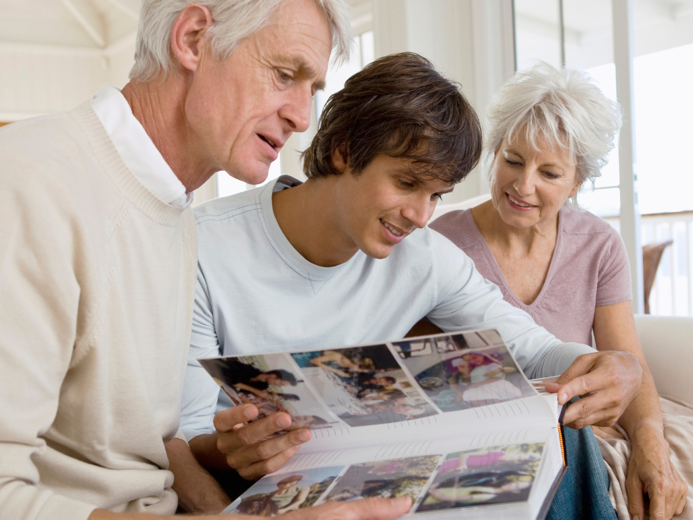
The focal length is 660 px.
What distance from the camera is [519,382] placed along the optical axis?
78cm

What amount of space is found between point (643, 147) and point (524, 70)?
2733 millimetres

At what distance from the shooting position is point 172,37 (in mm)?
823

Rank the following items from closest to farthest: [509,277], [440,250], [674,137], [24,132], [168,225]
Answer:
[24,132]
[168,225]
[440,250]
[509,277]
[674,137]

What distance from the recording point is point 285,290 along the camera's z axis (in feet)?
3.95

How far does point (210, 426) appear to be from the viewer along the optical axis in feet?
3.72

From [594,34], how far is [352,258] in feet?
6.87

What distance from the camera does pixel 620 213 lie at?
2707 mm

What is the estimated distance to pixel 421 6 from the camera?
3160mm

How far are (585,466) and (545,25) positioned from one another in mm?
2575

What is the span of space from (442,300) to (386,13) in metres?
2.31

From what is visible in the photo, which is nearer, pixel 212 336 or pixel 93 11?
pixel 212 336

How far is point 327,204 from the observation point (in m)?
1.20

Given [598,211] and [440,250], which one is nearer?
[440,250]

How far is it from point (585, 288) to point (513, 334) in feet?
1.43

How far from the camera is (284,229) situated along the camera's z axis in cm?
124

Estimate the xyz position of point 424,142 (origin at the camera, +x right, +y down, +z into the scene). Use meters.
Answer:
(0.13, -0.20, 1.10)

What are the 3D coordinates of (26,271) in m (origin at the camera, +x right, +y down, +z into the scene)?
(-0.30, 0.01, 0.64)

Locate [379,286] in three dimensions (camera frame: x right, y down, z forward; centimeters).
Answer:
(7, 5, 128)

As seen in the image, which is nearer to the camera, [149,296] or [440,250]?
[149,296]

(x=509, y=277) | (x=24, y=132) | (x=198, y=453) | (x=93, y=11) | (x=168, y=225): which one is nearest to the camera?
(x=24, y=132)

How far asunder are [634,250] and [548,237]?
3.86ft

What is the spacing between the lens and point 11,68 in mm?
7196
